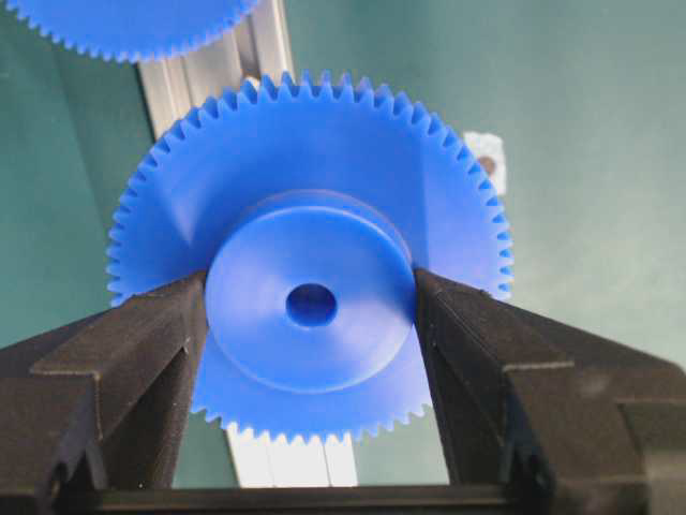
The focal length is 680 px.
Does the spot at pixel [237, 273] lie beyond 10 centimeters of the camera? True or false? True.
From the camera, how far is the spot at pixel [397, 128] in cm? About 15.7 centimeters.
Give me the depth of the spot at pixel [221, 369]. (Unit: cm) About 18.0 centimeters.
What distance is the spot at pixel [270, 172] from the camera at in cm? About 16.1 centimeters.
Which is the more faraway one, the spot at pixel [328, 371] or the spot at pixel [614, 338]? The spot at pixel [614, 338].
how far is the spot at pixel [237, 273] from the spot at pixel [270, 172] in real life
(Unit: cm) About 2.5 centimeters.
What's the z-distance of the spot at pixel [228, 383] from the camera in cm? About 18.2 centimeters.
